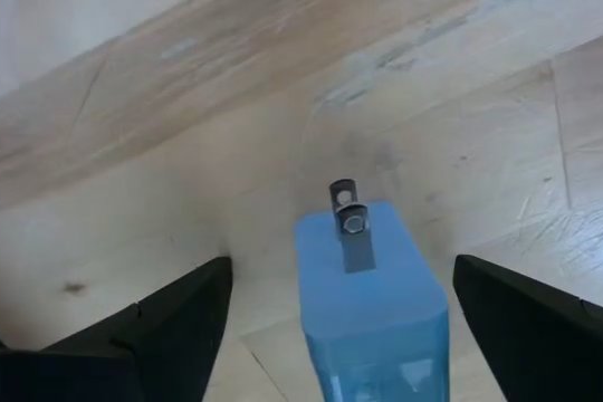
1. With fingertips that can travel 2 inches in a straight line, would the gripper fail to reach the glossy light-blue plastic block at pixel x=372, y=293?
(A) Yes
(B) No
B
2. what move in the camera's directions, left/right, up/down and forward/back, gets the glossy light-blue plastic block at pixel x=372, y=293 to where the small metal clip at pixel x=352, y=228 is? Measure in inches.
0.1 inches left, 0.5 inches up, 0.3 inches forward
